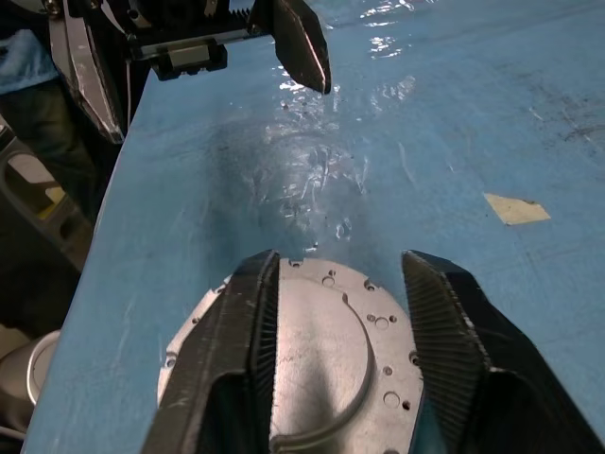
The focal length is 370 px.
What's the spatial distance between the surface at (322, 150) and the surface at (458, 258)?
about 13.6 cm
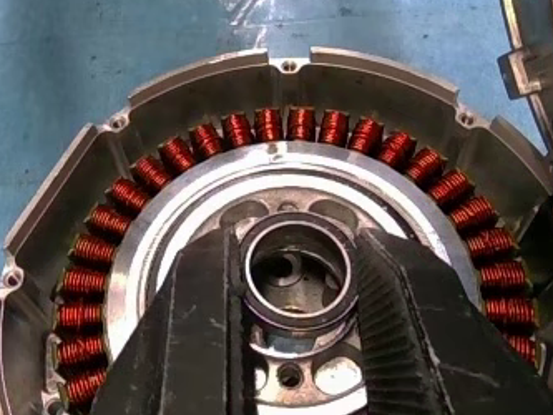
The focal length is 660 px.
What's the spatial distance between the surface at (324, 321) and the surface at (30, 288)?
about 4.8 cm
